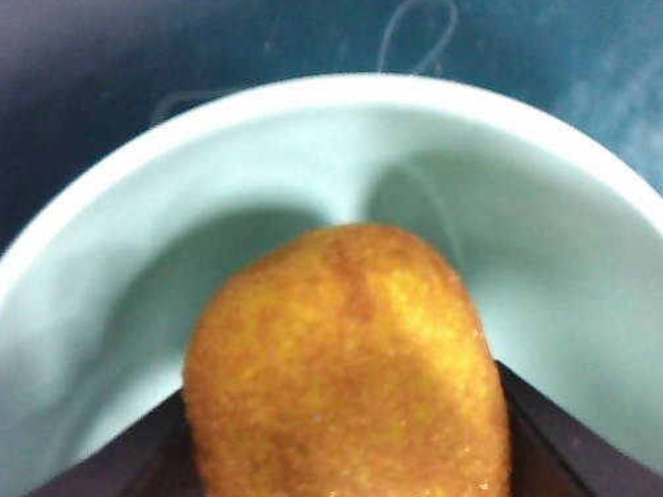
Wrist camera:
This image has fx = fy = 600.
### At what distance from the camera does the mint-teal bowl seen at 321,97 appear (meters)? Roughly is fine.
0.08

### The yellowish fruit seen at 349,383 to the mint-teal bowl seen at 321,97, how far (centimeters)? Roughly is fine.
4

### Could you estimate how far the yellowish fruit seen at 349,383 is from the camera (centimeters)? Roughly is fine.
8

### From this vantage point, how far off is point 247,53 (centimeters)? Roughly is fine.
14

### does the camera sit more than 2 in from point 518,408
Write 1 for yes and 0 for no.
1

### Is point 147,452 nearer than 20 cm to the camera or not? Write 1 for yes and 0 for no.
1

